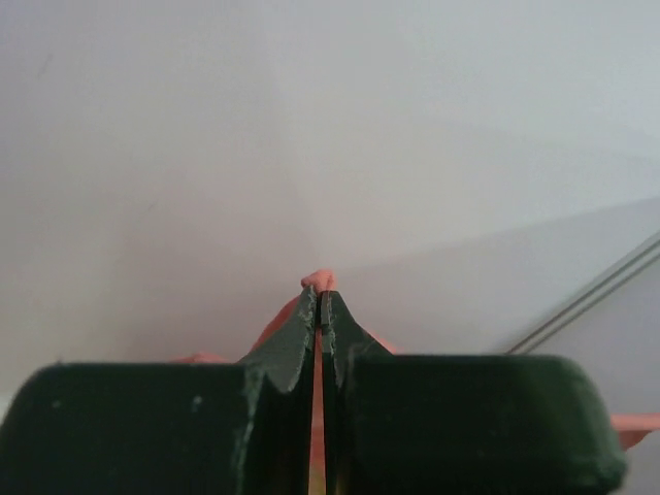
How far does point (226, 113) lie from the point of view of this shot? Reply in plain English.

The distance between the lens and point (226, 113) is 37.4 cm.

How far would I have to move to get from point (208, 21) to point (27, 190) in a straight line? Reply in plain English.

The segment joining point (208, 21) and point (27, 190) has a length of 22.5 cm.

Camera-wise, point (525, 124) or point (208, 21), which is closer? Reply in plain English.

Of point (525, 124) and point (208, 21), the one in front from the camera's view is point (208, 21).

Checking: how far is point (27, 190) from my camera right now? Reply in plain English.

In camera coordinates, point (27, 190) has a depth of 36.6 cm.

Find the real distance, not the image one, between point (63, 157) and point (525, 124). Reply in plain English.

The 3D distance between point (63, 157) and point (525, 124) comes to 49.7 cm.

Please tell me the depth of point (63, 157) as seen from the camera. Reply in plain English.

Seen from the camera, point (63, 157) lies at a depth of 35.6 cm.

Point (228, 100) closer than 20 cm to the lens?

Nope

